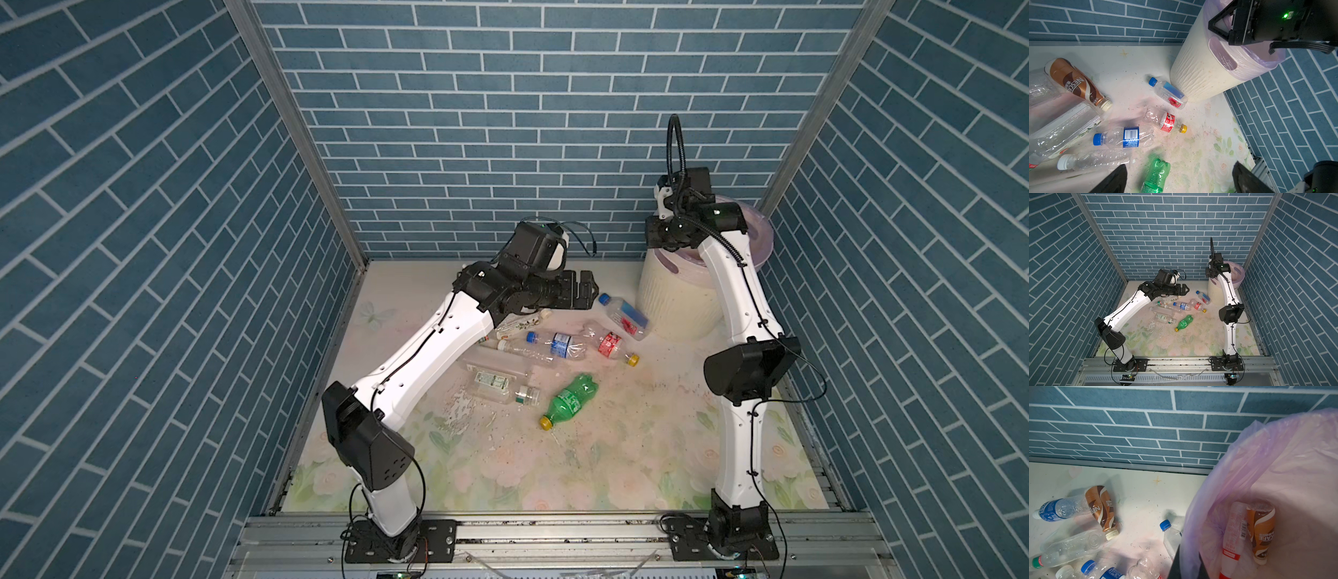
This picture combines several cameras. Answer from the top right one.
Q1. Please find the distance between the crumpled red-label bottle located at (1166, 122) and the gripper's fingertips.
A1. Roughly 0.272 metres.

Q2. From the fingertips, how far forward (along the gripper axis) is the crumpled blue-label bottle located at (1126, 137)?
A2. It's 0.175 metres.

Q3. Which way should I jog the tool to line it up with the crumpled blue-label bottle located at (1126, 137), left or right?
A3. Pretty sure it's left.

